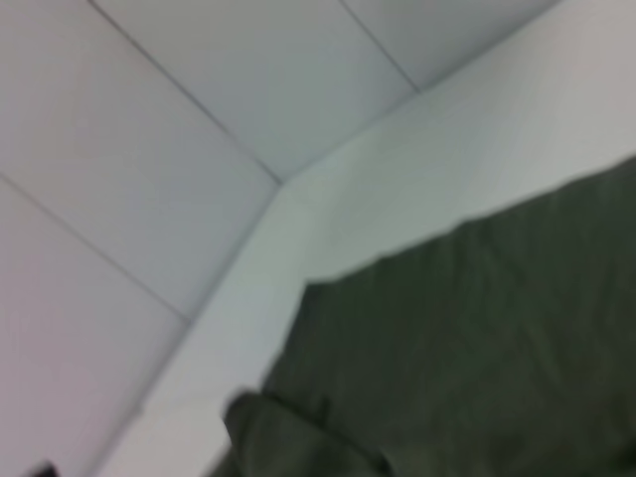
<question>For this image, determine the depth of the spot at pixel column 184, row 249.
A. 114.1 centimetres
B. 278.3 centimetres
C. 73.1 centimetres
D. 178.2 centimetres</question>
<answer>A</answer>
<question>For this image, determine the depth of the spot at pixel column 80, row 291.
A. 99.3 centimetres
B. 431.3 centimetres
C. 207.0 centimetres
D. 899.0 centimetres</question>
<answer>A</answer>
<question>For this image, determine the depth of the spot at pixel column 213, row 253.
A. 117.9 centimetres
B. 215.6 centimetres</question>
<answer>A</answer>
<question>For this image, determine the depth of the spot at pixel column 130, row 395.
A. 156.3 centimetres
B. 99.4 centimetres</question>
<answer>B</answer>
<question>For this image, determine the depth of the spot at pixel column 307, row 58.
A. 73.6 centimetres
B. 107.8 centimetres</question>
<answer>B</answer>
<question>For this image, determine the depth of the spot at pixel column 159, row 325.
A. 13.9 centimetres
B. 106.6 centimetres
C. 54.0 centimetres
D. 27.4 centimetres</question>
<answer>B</answer>
